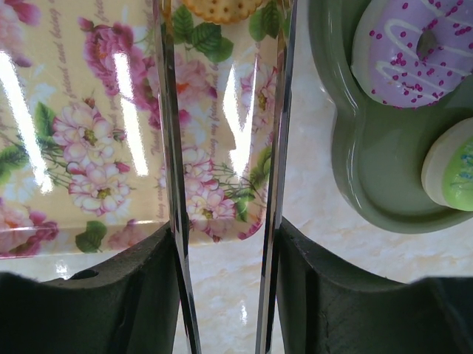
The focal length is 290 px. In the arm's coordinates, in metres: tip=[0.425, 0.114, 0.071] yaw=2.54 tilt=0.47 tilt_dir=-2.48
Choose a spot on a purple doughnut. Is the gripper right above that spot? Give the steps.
Purple doughnut: pixel (397, 77)
Where the gripper would land: (218, 179)
Offset right in the picture ≈ 0.089 m
Offset up in the picture ≈ 0.067 m
Picture right, in the arm's axes = (cos(yaw), sin(yaw)) = (cos(2.54), sin(2.54)) = (-0.824, 0.566)
Picture up, in the arm's axes = (-sin(yaw), cos(yaw)) = (-0.566, -0.824)
Move = offset right · picture right + offset up · picture up = 0.089 · (-0.824, 0.566) + 0.067 · (-0.566, -0.824) = (-0.111, -0.005) m
Target = tip + move = (0.425, 0.114) + (-0.111, -0.005) = (0.314, 0.109) m
Length of the move = √((-0.111)² + (-0.005)²) = 0.111 m
Lined up (within 0.02 m)? 0.111 ≥ 0.02, so no
